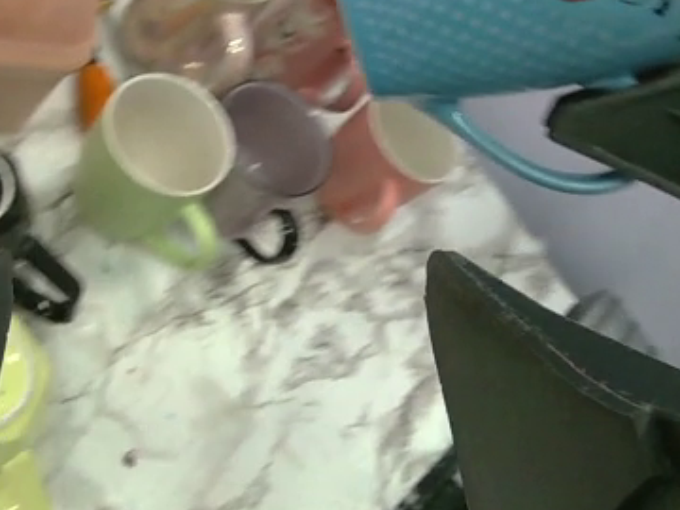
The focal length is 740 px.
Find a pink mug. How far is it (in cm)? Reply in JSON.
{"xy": [393, 153], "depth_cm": 56.6}
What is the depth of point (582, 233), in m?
0.726
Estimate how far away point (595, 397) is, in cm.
7.7
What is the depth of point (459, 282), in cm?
12.6
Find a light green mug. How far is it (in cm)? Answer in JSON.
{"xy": [159, 146], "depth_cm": 47.7}
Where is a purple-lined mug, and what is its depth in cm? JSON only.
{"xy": [280, 165], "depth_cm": 53.4}
